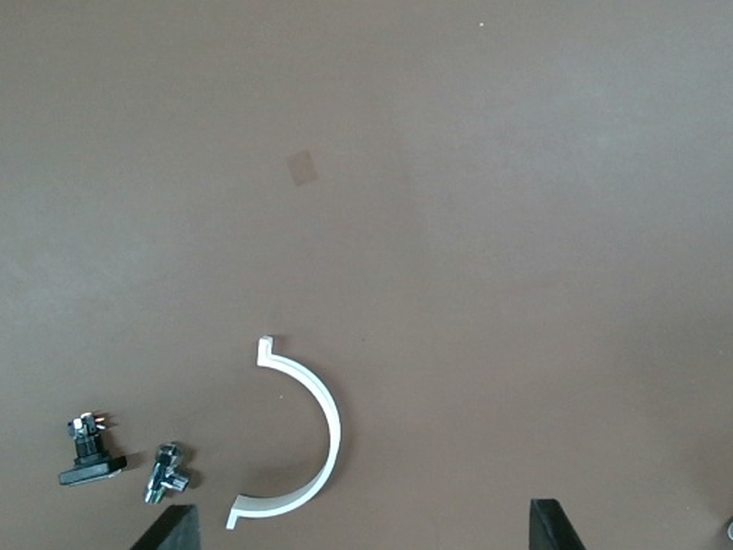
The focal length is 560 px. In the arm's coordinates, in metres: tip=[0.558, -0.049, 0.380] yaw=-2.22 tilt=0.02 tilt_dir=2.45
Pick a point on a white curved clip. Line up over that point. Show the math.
White curved clip: pixel (251, 507)
Going straight down, the gripper lands at: (393, 323)
Offset right in the picture ≈ -0.145 m
Offset up in the picture ≈ -0.181 m
Picture right, in the arm's axes = (cos(yaw), sin(yaw)) = (cos(-2.22), sin(-2.22)) = (-0.605, -0.797)
Picture up, in the arm's axes = (-sin(yaw), cos(yaw)) = (0.797, -0.605)
Move = offset right × picture right + offset up × picture up = -0.145 × (-0.605, -0.797) + (-0.181) × (0.797, -0.605) = (-0.057, 0.225) m
New position = tip + move = (0.558, -0.049) + (-0.057, 0.225) = (0.501, 0.176) m
Length of the move = √((-0.057)² + 0.225²) = 0.232 m
Already lined up (within 0.02 m)? 0.232 ≥ 0.02, so no
